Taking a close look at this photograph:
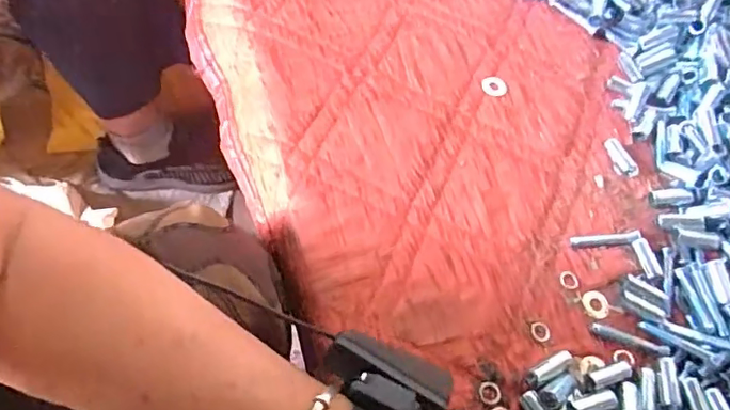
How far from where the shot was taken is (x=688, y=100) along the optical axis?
21.44 inches

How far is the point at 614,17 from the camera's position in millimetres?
588

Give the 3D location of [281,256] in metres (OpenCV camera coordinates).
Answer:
(-0.063, 0.039, 0.446)

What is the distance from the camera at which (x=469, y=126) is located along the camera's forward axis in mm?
509

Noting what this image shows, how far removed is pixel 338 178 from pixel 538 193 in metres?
0.165

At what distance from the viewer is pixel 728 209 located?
0.480m

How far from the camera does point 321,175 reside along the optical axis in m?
0.463

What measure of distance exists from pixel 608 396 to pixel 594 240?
0.411ft

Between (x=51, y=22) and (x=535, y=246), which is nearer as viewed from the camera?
(x=535, y=246)

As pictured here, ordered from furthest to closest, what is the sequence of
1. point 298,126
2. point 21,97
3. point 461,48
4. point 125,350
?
point 21,97 → point 461,48 → point 298,126 → point 125,350

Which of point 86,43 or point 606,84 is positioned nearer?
point 606,84

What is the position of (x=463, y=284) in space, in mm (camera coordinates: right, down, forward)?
(72, 58, 439)

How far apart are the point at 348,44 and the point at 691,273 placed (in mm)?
335

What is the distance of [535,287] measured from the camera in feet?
1.463

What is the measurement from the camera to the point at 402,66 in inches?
20.74

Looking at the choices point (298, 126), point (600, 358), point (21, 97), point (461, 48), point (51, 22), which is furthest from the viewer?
point (21, 97)

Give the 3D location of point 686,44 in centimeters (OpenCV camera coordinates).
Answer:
(30.3, -15.1, 56.3)

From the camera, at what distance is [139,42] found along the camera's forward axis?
735mm

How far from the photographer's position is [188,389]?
0.990 feet

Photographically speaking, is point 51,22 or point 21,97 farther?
point 21,97

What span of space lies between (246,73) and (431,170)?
0.598 ft

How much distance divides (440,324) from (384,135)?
0.162m

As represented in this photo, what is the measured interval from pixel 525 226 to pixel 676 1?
280 millimetres
